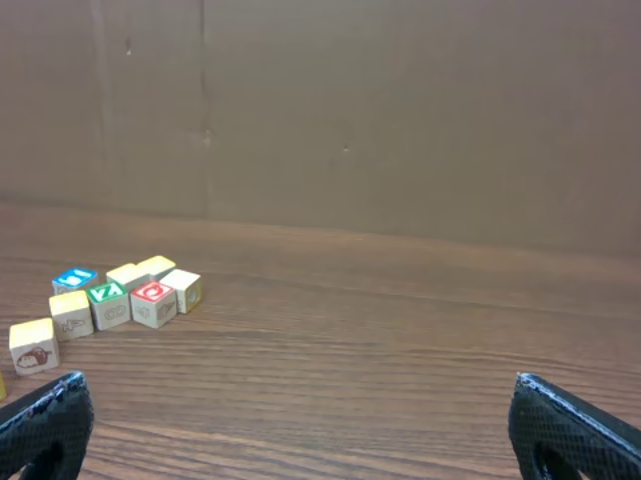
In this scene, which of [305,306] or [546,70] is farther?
[546,70]

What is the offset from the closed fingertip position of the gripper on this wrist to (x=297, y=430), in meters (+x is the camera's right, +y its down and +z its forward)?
(-0.012, 0.102, 0.214)

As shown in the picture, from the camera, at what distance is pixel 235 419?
12.29 inches

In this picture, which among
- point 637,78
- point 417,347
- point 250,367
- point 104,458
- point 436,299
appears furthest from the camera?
point 637,78

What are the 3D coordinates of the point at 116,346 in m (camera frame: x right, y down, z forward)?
(-0.179, 0.093, 0.371)

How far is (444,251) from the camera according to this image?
1.973 feet

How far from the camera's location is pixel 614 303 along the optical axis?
51.1 cm

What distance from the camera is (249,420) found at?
1.024 ft

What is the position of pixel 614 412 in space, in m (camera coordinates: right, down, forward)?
(0.234, 0.138, 0.355)

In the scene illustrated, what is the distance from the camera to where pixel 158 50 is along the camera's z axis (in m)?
0.544

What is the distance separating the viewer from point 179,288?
16.05 inches

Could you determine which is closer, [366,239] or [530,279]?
[530,279]

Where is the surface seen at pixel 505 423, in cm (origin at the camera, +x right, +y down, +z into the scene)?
(13.9, 13.9, 33.3)

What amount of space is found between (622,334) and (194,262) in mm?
471

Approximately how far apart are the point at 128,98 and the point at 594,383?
618mm

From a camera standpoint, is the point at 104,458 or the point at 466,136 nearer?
the point at 104,458

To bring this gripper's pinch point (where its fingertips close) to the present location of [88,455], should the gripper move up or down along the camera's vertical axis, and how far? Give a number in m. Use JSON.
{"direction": "down", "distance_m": 0.107}

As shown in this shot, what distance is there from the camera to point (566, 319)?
473 mm

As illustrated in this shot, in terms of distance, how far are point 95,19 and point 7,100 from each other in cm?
18.5

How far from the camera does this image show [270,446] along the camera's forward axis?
295 millimetres

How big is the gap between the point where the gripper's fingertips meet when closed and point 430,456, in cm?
24.8

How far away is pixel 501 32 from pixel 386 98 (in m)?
0.149

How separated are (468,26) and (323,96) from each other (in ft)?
0.616

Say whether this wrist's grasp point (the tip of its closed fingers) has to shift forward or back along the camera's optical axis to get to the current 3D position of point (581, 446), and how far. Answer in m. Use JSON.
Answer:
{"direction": "back", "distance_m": 0.021}

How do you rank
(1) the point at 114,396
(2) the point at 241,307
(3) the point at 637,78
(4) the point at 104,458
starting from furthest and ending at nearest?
(3) the point at 637,78 → (2) the point at 241,307 → (1) the point at 114,396 → (4) the point at 104,458

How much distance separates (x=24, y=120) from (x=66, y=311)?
1.276ft

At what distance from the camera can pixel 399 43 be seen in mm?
528
